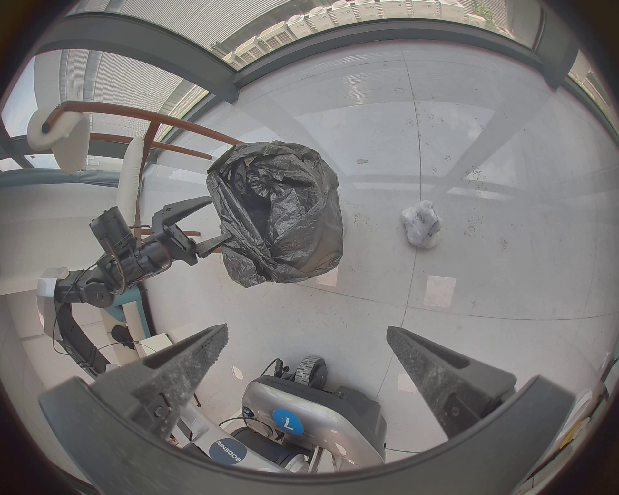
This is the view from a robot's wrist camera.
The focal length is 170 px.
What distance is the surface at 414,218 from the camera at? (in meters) It's 0.351 m away.
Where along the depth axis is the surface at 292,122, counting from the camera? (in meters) Close to 0.521 m.
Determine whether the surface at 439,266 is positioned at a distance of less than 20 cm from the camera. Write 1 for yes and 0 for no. 0
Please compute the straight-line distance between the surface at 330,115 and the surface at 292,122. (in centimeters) They're about 15.0 cm apart.
